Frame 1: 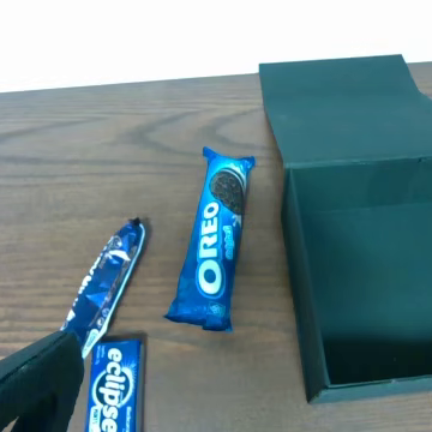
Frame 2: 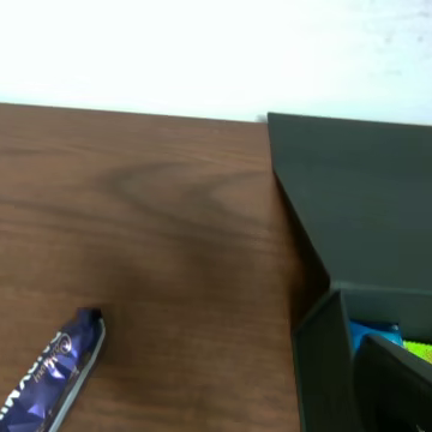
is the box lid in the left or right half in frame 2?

Right.

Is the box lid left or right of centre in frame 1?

Right.

